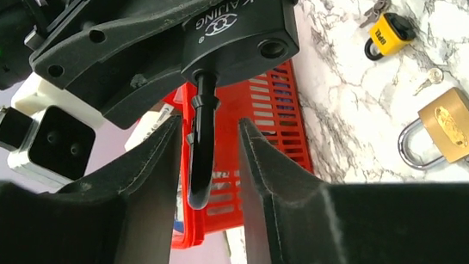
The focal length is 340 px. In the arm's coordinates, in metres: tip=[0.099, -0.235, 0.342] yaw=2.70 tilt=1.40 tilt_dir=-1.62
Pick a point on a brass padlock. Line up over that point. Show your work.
Brass padlock: at (458, 131)
Where the gripper would land: (209, 126)
Error right in the picture ≈ -0.079 m, ignoring height (the point only appears right of the landing spot because of the viewpoint)
Error up in the picture ≈ 0.024 m
Picture right, in the arm's axes = (cos(yaw), sin(yaw)) = (cos(2.70), sin(2.70)) = (-0.904, 0.427)
Picture up, in the arm's axes = (-sin(yaw), cos(yaw)) = (-0.427, -0.904)
Move = error right · picture right + error up · picture up = -0.079 · (-0.904, 0.427) + 0.024 · (-0.427, -0.904) = (0.061, -0.055) m
New position = tip + move = (0.099, -0.235) + (0.061, -0.055) = (0.160, -0.290) m
Distance to move = √(0.061² + (-0.055)²) = 0.082 m
Lined up to begin with (within 0.02 m)? 0.082 ≥ 0.02, so no
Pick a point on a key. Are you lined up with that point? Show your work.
Key: at (435, 76)
Where the gripper would land: (209, 126)
Error right in the picture ≈ -0.102 m, ignoring height (the point only appears right of the landing spot because of the viewpoint)
Error up in the picture ≈ 0.091 m
Picture right, in the arm's axes = (cos(yaw), sin(yaw)) = (cos(2.70), sin(2.70)) = (-0.904, 0.427)
Picture up, in the arm's axes = (-sin(yaw), cos(yaw)) = (-0.427, -0.904)
Move = error right · picture right + error up · picture up = -0.102 · (-0.904, 0.427) + 0.091 · (-0.427, -0.904) = (0.053, -0.126) m
New position = tip + move = (0.099, -0.235) + (0.053, -0.126) = (0.152, -0.361) m
Distance to move = √(0.053² + (-0.126)²) = 0.137 m
Lined up (within 0.02 m)? 0.137 ≥ 0.02, so no
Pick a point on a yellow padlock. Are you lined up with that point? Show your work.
Yellow padlock: at (391, 33)
Where the gripper would land: (209, 126)
Error right in the picture ≈ -0.128 m, ignoring height (the point only appears right of the landing spot because of the viewpoint)
Error up in the picture ≈ 0.151 m
Picture right, in the arm's axes = (cos(yaw), sin(yaw)) = (cos(2.70), sin(2.70)) = (-0.904, 0.427)
Picture up, in the arm's axes = (-sin(yaw), cos(yaw)) = (-0.427, -0.904)
Move = error right · picture right + error up · picture up = -0.128 · (-0.904, 0.427) + 0.151 · (-0.427, -0.904) = (0.051, -0.191) m
New position = tip + move = (0.099, -0.235) + (0.051, -0.191) = (0.150, -0.426) m
Distance to move = √(0.051² + (-0.191)²) = 0.198 m
Lined up (within 0.02 m)? 0.198 ≥ 0.02, so no
